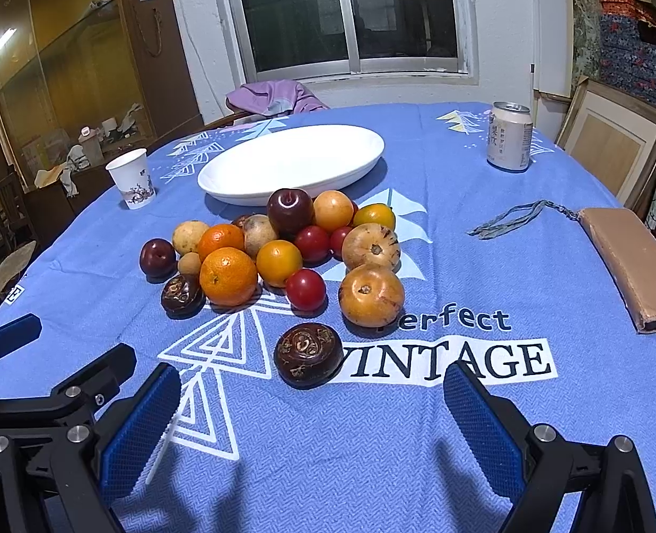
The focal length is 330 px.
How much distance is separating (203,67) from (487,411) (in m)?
1.75

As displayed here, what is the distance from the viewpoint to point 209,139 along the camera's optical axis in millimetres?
691

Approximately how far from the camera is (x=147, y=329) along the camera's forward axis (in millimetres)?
246

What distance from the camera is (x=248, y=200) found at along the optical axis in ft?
1.13

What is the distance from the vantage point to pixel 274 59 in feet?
4.70

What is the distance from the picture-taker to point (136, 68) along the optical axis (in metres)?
0.96

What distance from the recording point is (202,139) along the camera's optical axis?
27.85 inches

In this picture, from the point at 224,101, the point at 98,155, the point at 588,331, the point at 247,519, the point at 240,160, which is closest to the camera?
the point at 247,519

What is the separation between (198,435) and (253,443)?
0.119 feet

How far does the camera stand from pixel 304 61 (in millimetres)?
1425

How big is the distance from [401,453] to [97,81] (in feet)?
5.75

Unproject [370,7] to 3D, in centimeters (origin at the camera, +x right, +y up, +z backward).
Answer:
(21.7, 122.8, -118.3)

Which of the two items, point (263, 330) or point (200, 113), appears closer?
point (263, 330)

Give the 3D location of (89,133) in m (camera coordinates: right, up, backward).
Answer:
(-1.034, 0.593, -1.060)

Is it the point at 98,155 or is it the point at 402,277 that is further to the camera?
the point at 98,155

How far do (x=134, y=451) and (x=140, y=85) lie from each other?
1.43 meters

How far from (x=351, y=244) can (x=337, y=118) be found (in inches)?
19.23

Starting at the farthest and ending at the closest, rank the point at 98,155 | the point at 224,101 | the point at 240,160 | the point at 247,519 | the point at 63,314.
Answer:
the point at 224,101 > the point at 98,155 > the point at 240,160 > the point at 63,314 > the point at 247,519

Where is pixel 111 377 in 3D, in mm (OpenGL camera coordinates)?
(-95, -49, -115)

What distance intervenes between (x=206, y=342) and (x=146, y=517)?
0.450 ft

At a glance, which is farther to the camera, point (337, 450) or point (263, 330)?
point (263, 330)

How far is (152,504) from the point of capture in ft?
0.42

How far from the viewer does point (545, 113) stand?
3.978 feet
